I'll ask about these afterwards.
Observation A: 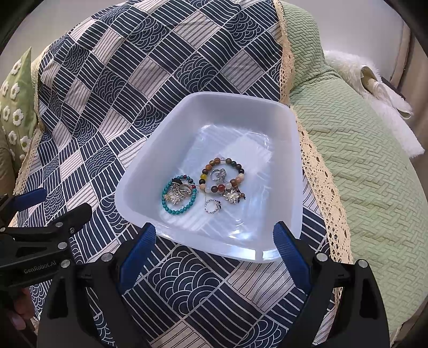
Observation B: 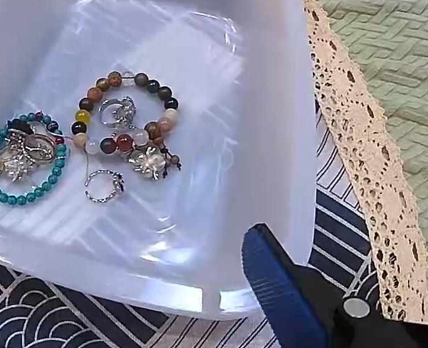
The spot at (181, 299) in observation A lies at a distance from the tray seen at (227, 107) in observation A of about 34 centimetres.
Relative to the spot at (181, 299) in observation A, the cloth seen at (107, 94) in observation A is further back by 14 centimetres.
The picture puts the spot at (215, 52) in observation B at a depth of 30 centimetres.
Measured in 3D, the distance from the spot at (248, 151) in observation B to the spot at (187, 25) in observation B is 13 centimetres.
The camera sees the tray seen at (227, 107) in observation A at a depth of 31 centimetres.
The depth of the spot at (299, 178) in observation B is 18 centimetres.
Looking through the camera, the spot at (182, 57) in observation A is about 27 centimetres away.
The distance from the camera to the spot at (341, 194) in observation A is 18 centimetres.
